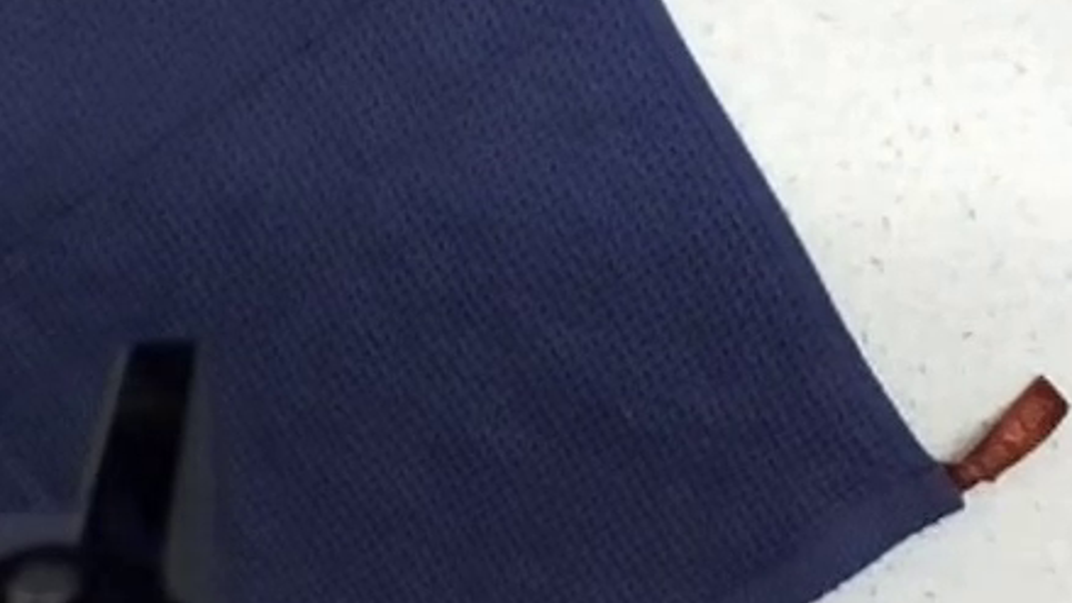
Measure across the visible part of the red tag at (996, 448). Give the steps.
Real size ~ 3.9 cm
Endpoints: (955, 486), (1058, 393)
Size in the image = sqrt((1058 - 955)**2 + (486 - 393)**2) = 139 px
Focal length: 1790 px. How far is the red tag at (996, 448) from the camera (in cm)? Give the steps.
Distance from the camera = focal length * real size / size in the image = 1790 * 3.9 / 139 = 50.2 cm
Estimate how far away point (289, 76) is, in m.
0.500
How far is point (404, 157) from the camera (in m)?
0.504
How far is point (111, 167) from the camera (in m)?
0.508
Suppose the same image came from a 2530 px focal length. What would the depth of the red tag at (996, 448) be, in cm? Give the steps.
Distance from the camera = focal length * real size / size in the image = 2530 * 3.9 / 139 = 71.0 cm
